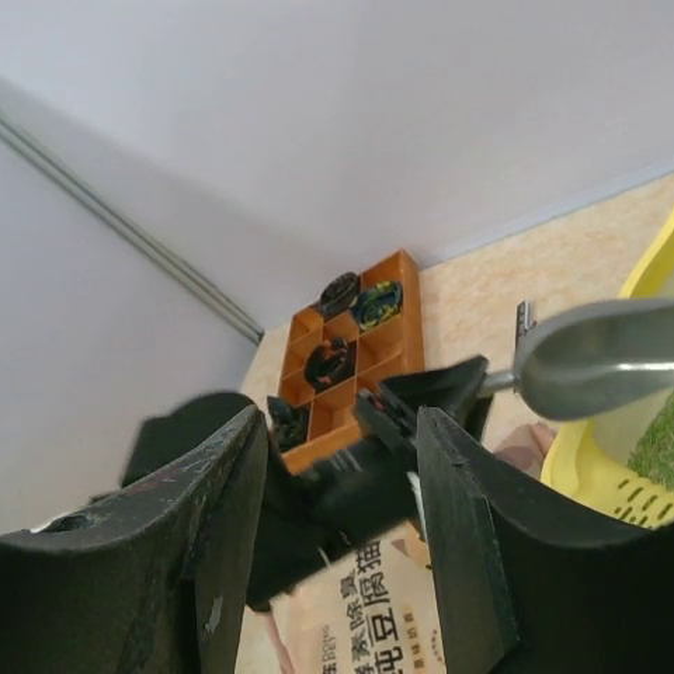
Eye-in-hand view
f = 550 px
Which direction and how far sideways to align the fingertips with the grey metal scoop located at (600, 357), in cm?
17.7 cm to the right, more or less.

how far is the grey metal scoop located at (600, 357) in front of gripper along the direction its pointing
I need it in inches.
The grey metal scoop located at (600, 357) is 6.3 in ahead.

